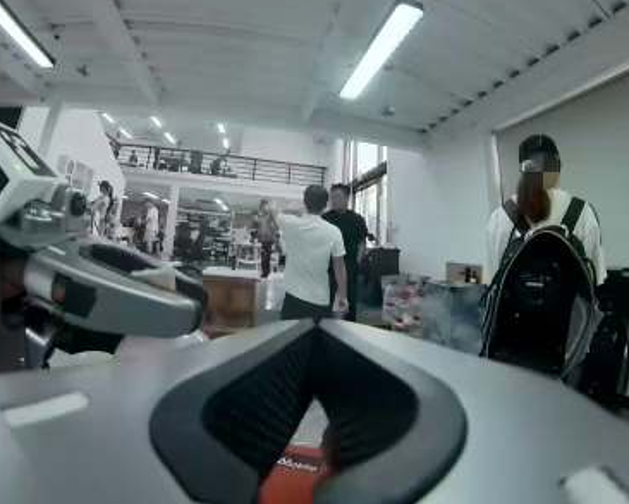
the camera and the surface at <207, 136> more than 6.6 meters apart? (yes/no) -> no
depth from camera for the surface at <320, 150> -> The surface at <320, 150> sits about 478.0 centimeters away.
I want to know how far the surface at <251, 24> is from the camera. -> Roughly 157.0 centimeters.
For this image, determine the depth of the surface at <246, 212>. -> It's about 465.4 centimeters away.
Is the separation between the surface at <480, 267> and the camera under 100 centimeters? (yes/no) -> no
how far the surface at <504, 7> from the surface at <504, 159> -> It comes to 165.1 centimeters.
